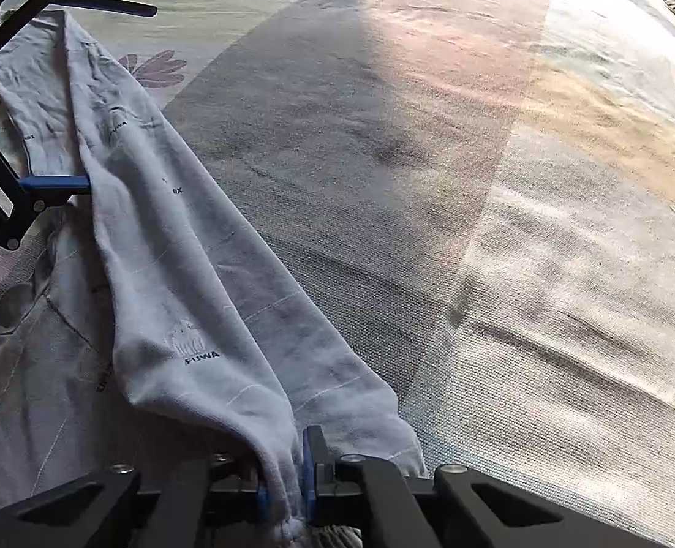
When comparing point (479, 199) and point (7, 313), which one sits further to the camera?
point (479, 199)

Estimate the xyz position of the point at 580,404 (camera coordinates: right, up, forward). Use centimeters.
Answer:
(12.3, -6.0, 19.8)

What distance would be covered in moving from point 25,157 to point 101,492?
335mm

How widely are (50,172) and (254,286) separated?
211mm

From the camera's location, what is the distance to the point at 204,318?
17.7cm

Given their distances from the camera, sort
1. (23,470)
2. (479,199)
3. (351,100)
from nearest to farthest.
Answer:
(23,470), (479,199), (351,100)

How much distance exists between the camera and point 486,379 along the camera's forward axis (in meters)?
0.20

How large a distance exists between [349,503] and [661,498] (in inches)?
7.50

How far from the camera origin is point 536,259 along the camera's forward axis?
0.24 m

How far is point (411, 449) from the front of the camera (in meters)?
0.15

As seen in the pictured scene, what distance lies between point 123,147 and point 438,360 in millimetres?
211

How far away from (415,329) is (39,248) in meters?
0.23

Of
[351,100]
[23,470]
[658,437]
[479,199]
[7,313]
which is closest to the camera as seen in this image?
[23,470]

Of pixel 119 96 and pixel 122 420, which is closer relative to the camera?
pixel 122 420

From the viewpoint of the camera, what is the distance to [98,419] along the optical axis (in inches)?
6.89

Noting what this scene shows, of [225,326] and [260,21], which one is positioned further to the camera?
[260,21]

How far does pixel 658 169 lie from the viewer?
0.30 metres

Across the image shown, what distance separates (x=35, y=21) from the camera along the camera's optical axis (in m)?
0.46

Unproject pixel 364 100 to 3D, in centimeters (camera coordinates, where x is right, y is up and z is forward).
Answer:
(2.1, 12.5, 31.3)

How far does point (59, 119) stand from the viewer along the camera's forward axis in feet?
1.05

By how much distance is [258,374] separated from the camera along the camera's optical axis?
162 millimetres

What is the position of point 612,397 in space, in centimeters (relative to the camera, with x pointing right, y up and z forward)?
(14.4, -5.8, 19.9)

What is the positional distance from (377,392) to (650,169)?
0.988ft
